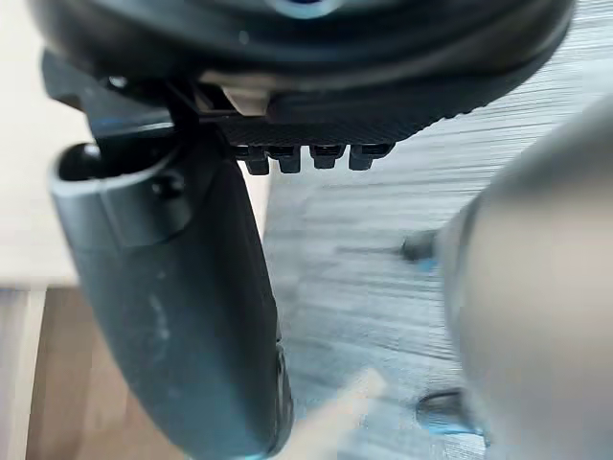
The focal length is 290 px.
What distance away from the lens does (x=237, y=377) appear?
68 mm

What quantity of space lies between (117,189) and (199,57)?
0.02 m

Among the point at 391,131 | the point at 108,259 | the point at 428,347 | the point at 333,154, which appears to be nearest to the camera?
the point at 108,259

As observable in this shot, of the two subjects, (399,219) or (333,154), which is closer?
(333,154)

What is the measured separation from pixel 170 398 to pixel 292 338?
65.8cm

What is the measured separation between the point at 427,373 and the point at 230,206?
0.61 m

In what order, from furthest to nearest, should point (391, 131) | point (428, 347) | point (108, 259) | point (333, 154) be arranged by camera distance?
point (428, 347)
point (333, 154)
point (391, 131)
point (108, 259)

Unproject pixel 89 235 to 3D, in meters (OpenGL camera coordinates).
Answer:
(-0.038, 0.000, -0.049)

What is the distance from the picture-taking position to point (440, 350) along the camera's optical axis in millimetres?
551

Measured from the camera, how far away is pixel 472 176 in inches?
22.25

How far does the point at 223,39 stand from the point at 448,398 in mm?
637

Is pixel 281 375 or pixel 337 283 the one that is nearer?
pixel 281 375

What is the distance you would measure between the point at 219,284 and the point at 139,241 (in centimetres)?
1.7

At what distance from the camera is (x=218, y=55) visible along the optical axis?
0.04 m

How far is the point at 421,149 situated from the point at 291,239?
35.9 centimetres

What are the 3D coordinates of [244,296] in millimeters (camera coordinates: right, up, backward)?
(-15, -15, -67)

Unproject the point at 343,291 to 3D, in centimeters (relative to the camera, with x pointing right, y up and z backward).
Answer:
(7.1, -13.1, -65.0)

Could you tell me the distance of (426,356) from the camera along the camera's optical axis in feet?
1.84

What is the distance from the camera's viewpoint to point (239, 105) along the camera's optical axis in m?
0.06

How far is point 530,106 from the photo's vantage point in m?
0.54

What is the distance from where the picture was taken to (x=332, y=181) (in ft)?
2.29

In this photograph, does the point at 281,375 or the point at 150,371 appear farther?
the point at 281,375

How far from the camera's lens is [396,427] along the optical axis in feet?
1.86
